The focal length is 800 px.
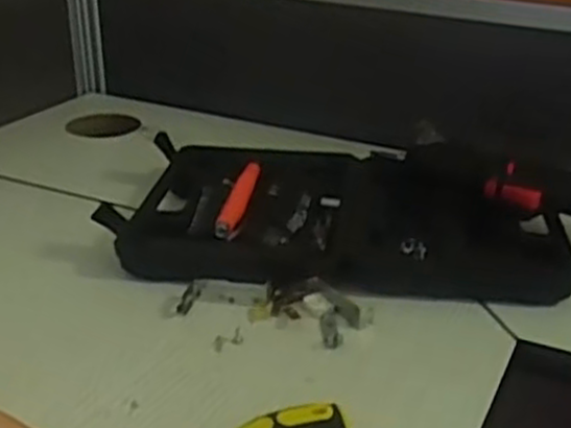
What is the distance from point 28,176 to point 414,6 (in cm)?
40.1

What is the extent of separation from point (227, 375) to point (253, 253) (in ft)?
0.371

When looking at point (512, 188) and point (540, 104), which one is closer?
point (512, 188)

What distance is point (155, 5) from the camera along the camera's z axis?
3.075 ft

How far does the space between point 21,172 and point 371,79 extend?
1.214 ft

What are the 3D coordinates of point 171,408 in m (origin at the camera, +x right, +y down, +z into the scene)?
(-0.066, 0.114, 0.479)

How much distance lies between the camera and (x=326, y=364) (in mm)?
511

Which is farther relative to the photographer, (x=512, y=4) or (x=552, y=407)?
(x=512, y=4)

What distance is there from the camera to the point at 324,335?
53.5cm

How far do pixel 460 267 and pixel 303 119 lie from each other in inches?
18.14

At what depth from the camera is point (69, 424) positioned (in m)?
0.470

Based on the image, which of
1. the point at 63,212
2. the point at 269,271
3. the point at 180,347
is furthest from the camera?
the point at 63,212

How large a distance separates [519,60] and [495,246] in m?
0.246

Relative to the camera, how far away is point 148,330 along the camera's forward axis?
553 millimetres

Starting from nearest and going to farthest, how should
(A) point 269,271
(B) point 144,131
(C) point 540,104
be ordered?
(A) point 269,271
(C) point 540,104
(B) point 144,131

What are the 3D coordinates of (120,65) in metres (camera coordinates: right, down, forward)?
(-0.207, -0.188, 1.041)

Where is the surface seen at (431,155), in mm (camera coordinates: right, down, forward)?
(130, -52, 706)

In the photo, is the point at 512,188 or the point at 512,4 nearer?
the point at 512,188

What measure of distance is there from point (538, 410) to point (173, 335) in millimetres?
256

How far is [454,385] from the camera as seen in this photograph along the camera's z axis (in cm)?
49.9

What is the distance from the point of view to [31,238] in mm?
660

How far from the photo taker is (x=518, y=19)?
739 millimetres

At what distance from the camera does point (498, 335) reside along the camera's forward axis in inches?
21.22
